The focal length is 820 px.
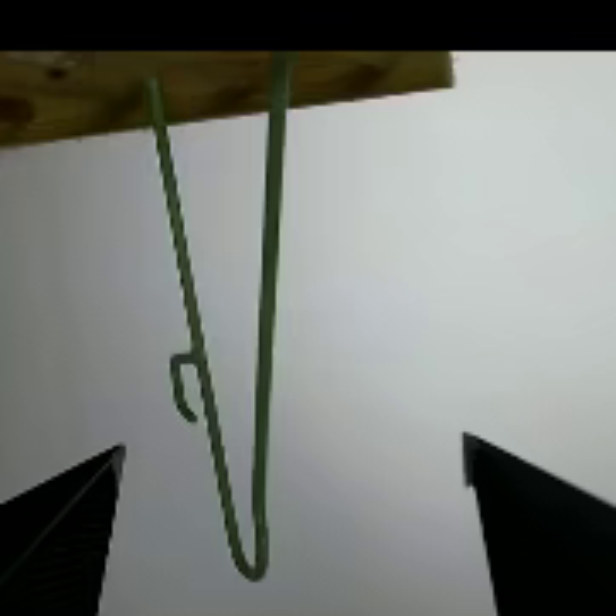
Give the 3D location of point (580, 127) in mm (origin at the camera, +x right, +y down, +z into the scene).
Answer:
(86, -57, 266)

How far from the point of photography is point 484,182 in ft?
0.91

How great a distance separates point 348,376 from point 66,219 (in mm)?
133

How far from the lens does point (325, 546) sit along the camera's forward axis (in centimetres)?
31.3

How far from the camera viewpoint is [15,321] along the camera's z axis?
13.76 inches

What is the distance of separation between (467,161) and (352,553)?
5.92 inches

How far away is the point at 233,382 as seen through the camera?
1.042 ft

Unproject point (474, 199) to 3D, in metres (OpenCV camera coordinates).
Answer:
(0.056, -0.036, 0.279)

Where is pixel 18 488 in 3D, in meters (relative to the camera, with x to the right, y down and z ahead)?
(-0.131, 0.082, 0.363)

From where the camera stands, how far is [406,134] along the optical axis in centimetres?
28.3

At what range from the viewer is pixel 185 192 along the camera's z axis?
31.3cm

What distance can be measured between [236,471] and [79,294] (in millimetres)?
98

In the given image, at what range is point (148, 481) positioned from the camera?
33.8 centimetres

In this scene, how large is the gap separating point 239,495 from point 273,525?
2.0cm

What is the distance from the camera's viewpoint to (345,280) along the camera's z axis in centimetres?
29.8

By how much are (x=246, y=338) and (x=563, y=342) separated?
114 millimetres

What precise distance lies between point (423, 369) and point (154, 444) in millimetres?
118

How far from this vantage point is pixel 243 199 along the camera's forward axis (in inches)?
12.06
